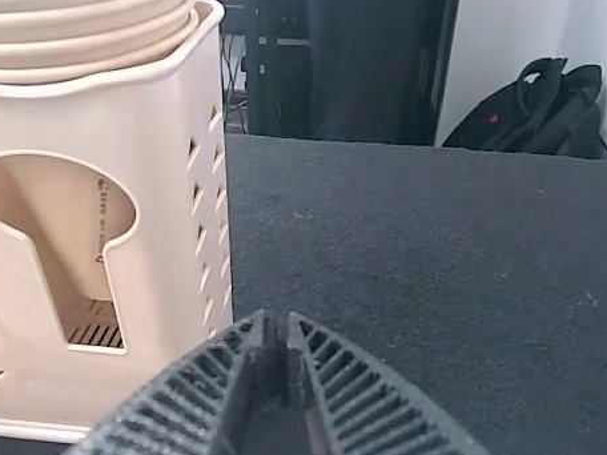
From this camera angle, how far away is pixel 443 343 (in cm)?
28.5

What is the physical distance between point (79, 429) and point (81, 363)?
0.134 ft

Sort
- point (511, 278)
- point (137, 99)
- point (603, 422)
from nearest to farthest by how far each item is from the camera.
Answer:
point (137, 99) → point (603, 422) → point (511, 278)

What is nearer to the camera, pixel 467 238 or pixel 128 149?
pixel 128 149

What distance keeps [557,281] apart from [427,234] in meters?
0.077

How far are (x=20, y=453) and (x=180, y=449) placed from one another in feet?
0.612

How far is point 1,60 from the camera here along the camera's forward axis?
0.158m

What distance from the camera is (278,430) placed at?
0.250 metres

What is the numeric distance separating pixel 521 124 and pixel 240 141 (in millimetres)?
1136

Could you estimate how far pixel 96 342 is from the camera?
8.93 inches

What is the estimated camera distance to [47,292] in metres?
0.204

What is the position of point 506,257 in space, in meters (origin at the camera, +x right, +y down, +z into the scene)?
(0.116, 0.017, 0.343)

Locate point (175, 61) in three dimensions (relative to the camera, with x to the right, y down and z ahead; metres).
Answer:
(-0.035, -0.045, 0.165)

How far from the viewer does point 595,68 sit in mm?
1422

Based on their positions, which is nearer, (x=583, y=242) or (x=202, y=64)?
(x=202, y=64)

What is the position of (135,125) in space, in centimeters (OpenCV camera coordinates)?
(-4.6, -2.8, 16.6)

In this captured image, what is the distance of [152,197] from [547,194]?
0.991 ft

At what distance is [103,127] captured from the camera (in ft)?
0.541

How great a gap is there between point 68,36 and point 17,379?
0.144m

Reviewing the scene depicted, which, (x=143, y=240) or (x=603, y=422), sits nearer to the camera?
(x=143, y=240)

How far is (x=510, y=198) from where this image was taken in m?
0.396

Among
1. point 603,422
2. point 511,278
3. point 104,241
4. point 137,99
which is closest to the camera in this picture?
point 137,99

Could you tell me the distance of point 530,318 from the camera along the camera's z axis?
300 mm
